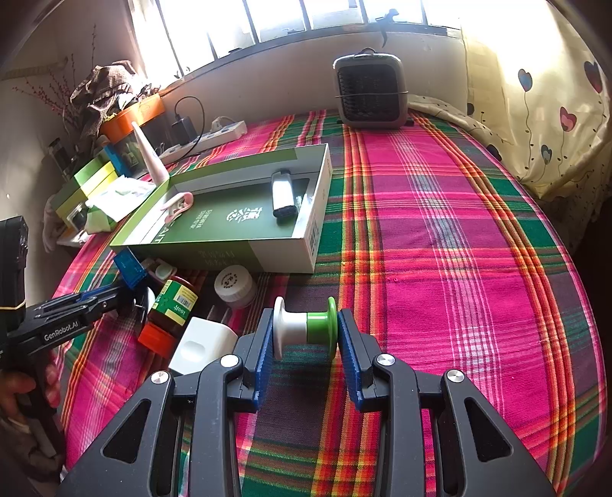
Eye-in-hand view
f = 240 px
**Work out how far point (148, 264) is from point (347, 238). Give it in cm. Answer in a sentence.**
Measured in 3D, the distance from point (148, 264) to point (347, 238) is 18.3 centimeters.

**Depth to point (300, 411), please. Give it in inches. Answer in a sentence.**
Point (300, 411) has a depth from the camera of 4.2 inches.

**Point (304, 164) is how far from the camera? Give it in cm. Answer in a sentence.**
Looking through the camera, point (304, 164) is about 25.5 centimeters away.

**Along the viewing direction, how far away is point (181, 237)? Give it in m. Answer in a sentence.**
From the viewpoint of this photo, point (181, 237) is 0.238 meters away.

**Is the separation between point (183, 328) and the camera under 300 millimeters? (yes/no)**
Yes

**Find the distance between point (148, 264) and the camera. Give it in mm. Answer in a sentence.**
Measured from the camera, point (148, 264) is 189 millimeters away.

